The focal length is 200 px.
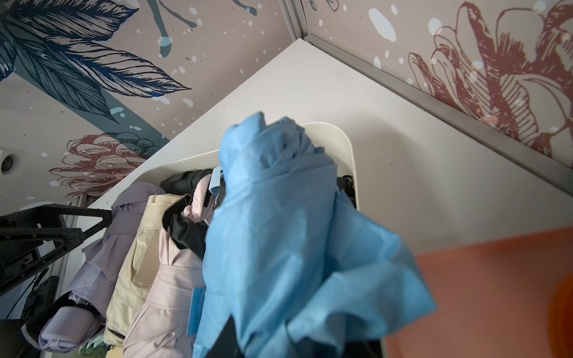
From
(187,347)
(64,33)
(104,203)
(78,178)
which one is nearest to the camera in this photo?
(187,347)

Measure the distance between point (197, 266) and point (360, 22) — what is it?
0.435m

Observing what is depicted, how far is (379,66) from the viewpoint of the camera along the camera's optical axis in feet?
1.231

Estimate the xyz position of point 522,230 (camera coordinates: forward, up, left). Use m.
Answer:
(0.183, -0.046, -0.215)

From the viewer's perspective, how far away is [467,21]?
0.744 ft

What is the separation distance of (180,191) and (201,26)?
37.4 centimetres

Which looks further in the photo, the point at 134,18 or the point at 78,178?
the point at 78,178

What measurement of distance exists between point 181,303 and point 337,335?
155 millimetres

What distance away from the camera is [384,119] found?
0.968ft

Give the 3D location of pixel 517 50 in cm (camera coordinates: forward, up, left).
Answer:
(20.4, 12.0, -23.4)

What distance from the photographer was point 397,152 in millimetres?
264

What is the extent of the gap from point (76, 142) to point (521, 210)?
2.619 ft

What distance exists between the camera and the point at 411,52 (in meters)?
0.306

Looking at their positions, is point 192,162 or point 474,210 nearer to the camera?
point 474,210

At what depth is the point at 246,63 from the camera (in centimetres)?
54.6

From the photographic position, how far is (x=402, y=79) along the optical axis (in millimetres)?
343

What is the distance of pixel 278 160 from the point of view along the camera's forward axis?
2.88 inches
